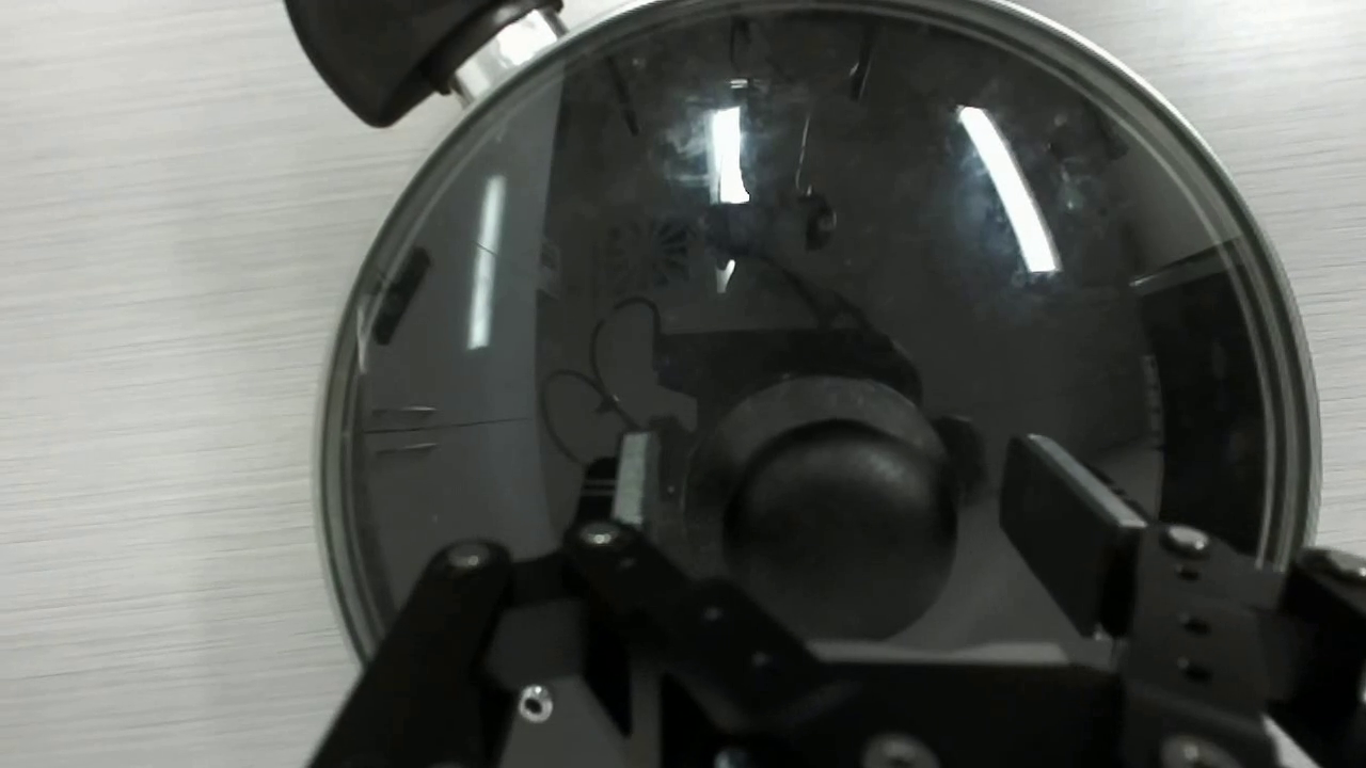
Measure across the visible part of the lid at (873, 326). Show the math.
Real size ~ 24.4 cm
Opposite edges: (343, 326), (1295, 326)
Size in pixels = 1295 - 343 = 952 px
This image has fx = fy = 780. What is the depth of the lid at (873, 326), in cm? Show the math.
Depth = focal length * real size / size in pixels = 780 * 24.4 / 952 = 20.0 cm
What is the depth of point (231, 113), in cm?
29.7
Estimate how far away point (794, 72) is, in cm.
19.5
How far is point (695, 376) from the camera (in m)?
0.202
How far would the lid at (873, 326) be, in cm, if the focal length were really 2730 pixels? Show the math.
Depth = focal length * real size / size in pixels = 2730 * 24.4 / 952 = 70.0 cm
